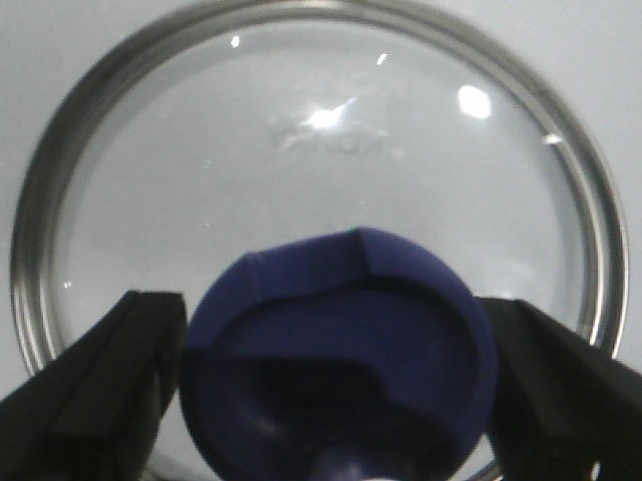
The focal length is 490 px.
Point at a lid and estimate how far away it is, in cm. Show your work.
Location: (242, 127)
Edges: (24, 189), (604, 168)
Span in the image = √((604 − 24)² + (189 − 168)²) = 580 px
True span ≈ 17.0 cm
Distance = focal length × true span / span in the image = 490 × 17.0 / 580 = 14.4 cm
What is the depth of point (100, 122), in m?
0.144
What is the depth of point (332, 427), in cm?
8.3
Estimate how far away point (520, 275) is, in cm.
15.6
